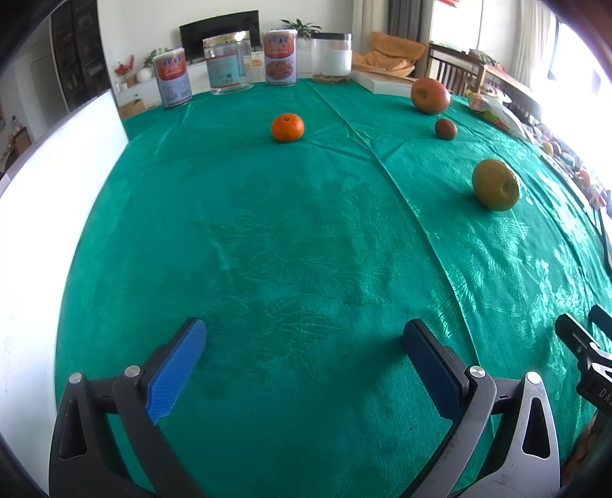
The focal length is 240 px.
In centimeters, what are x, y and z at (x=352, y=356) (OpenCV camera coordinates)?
(2.4, 4.9, 10.5)

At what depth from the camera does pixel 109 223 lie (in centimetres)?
16.0

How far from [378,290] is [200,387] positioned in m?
0.107

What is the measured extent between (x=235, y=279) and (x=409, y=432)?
4.88 inches

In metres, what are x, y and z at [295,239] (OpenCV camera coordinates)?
(-0.005, -0.009, 0.146)

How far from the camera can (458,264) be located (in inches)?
5.27

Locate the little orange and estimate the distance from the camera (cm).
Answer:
[287,128], 20.7 cm

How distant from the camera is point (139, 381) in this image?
0.190ft

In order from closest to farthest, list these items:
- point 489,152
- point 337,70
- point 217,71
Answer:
point 489,152, point 217,71, point 337,70

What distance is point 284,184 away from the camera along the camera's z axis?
0.586 feet

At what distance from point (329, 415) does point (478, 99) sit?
2.055 ft

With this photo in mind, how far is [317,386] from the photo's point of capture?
0.097 m

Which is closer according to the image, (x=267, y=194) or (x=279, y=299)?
(x=279, y=299)

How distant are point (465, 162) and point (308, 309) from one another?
251 millimetres

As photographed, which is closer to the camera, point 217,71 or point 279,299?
point 279,299

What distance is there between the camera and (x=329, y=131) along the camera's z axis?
9.32 inches

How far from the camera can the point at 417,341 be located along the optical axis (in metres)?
0.092

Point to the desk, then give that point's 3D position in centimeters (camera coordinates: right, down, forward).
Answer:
(267,249), at (-2.2, -0.3, 14.2)

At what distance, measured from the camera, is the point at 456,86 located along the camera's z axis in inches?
52.95
